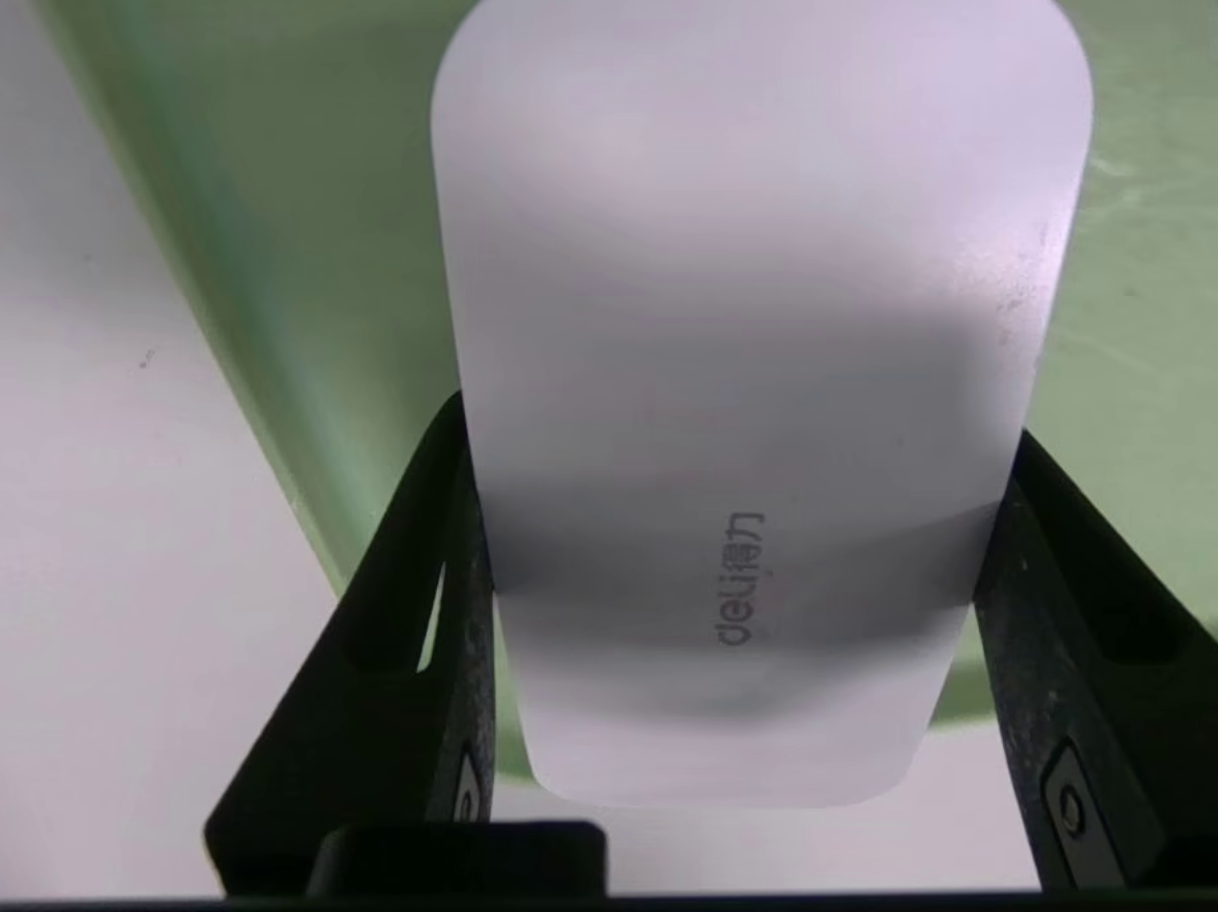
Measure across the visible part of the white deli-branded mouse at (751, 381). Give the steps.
Actual size ≈ 6.8 cm
Edges: (461, 381), (1034, 381)
Apparent size = 1034 - 461 = 573 px
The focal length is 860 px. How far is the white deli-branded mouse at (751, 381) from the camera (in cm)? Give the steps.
Distance = focal length · actual size / apparent size = 860 · 6.8 / 573 = 10.2 cm
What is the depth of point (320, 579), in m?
0.184
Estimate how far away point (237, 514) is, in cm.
17.4
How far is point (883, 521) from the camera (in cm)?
11.3
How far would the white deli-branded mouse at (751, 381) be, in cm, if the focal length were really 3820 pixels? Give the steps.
Distance = focal length · actual size / apparent size = 3820 · 6.8 / 573 = 45.3 cm
